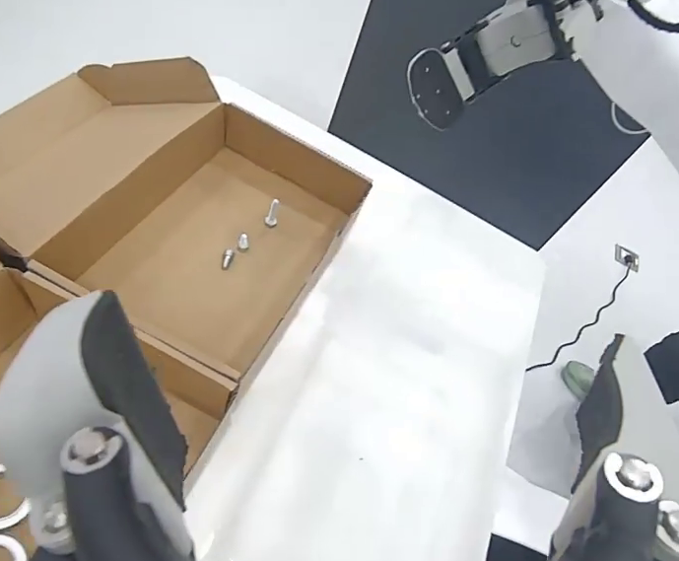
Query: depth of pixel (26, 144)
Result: 61.1 centimeters
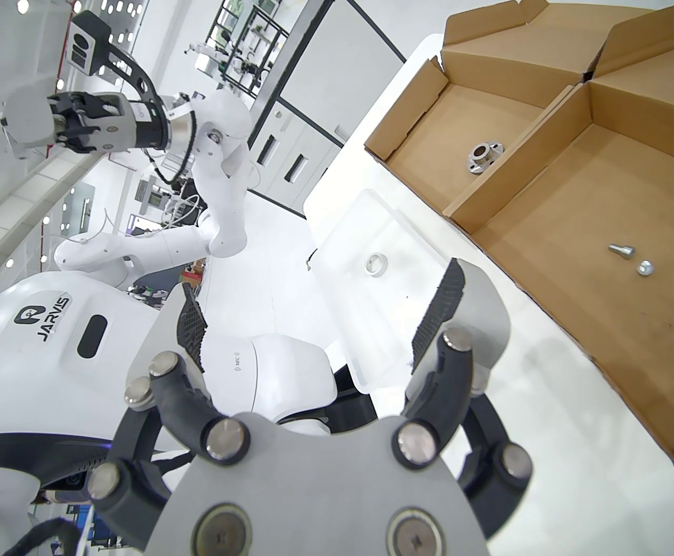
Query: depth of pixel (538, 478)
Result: 23.2 centimeters
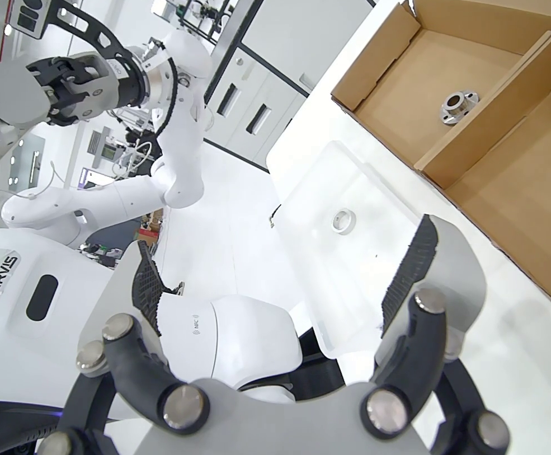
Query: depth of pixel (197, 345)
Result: 46.2 centimeters
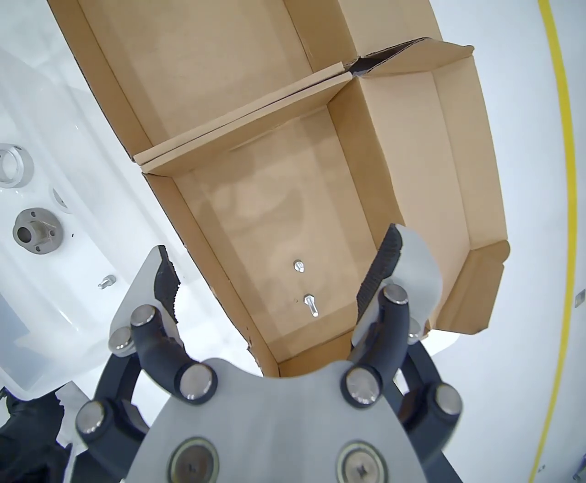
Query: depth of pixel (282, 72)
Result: 24.3 centimeters
